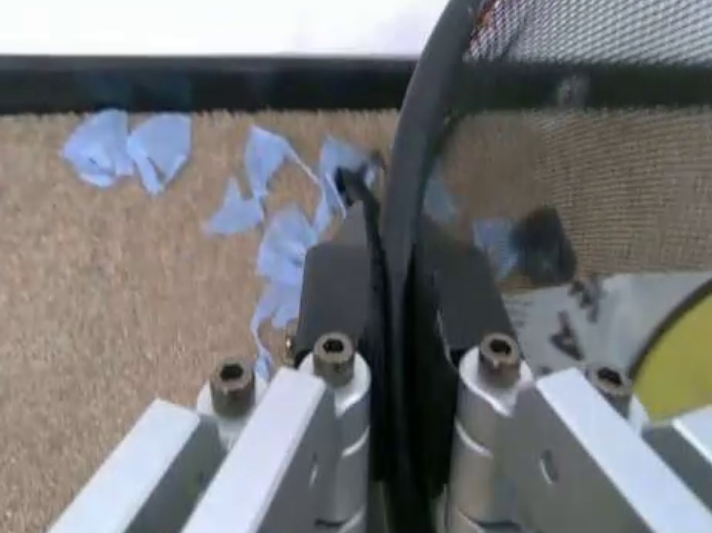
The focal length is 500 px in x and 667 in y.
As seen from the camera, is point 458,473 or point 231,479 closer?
point 231,479

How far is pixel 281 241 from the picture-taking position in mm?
425

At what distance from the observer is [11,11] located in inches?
14.36

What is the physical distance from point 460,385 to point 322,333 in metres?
0.026

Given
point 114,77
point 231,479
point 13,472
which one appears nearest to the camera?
point 231,479

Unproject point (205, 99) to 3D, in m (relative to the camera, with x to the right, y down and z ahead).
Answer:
(-0.134, -0.112, 0.439)

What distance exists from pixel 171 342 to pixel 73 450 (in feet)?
0.284

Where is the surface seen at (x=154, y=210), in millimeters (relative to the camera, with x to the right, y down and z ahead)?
(-170, -36, 416)

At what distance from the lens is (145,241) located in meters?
0.407

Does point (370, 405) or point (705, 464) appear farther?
point (370, 405)

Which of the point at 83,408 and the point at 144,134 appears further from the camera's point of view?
the point at 144,134

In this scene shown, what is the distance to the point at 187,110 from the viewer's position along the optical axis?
1.450 feet

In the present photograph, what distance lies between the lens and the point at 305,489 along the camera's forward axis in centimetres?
7.5

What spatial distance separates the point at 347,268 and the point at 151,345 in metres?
0.320

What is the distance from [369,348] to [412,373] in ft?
0.064

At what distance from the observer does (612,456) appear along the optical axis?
2.56 inches

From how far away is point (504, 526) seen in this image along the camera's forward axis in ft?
0.304

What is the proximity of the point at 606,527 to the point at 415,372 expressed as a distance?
0.048 metres

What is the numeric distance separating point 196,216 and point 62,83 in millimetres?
141

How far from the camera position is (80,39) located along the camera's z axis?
1.288 ft

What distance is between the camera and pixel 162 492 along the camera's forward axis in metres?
0.070

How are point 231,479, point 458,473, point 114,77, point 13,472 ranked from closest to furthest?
1. point 231,479
2. point 458,473
3. point 13,472
4. point 114,77

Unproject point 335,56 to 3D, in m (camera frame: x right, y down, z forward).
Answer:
(-0.018, -0.139, 0.435)
